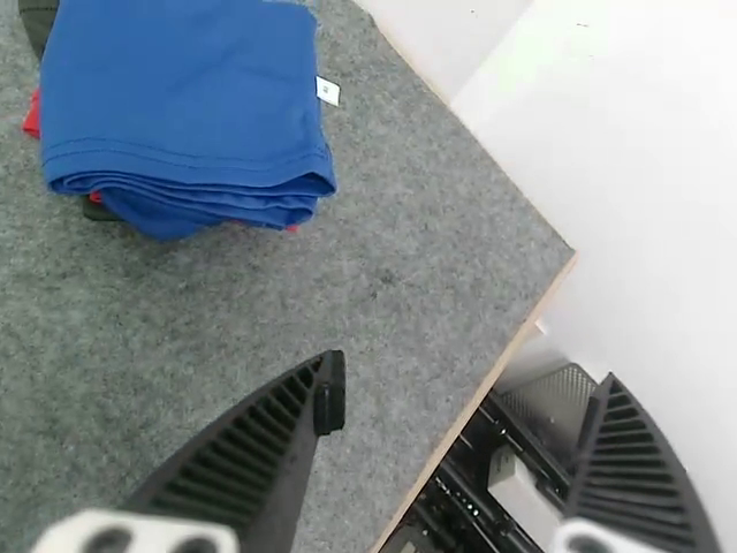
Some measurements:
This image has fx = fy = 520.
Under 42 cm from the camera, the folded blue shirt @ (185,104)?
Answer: yes
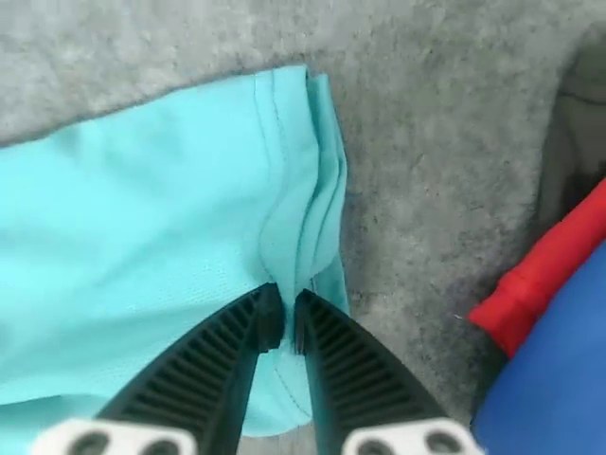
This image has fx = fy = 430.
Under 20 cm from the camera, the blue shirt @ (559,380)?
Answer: yes
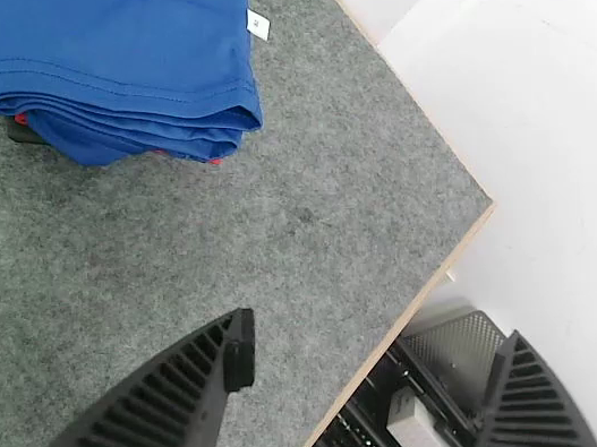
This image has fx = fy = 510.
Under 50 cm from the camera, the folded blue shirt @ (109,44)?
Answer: yes
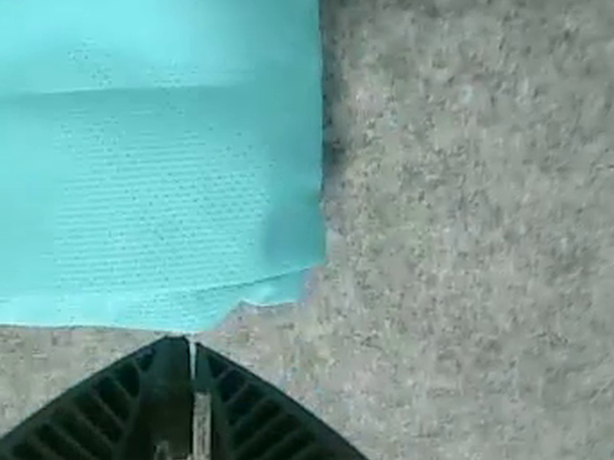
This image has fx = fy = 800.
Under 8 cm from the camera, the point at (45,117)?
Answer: no
